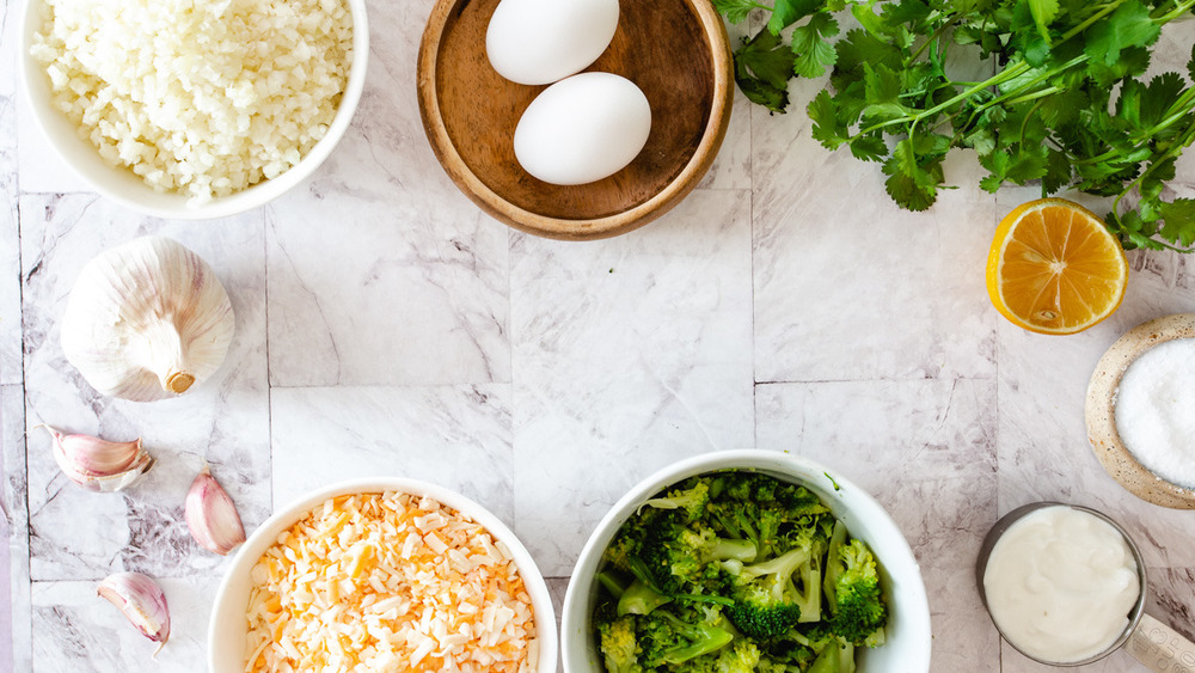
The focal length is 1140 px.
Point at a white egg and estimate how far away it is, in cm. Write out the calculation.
Location: (582, 129)
Edge pixels: (515, 157), (647, 102)
Apparent size = sqrt((647 - 515)^2 + (157 - 102)^2) = 143 px
Actual size: about 5.3 cm
Distance from the camera = focal length * actual size / apparent size = 1140 * 5.3 / 143 = 42.3 cm
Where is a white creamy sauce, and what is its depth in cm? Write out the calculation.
Location: (1061, 585)
Edge pixels: (1039, 509), (1083, 659)
Apparent size = sqrt((1083 - 1039)^2 + (659 - 509)^2) = 156 px
Actual size: about 6.4 cm
Distance from the camera = focal length * actual size / apparent size = 1140 * 6.4 / 156 = 46.8 cm
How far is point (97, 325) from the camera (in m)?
0.43
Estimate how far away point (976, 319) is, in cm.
48.7
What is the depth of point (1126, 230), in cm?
46.6
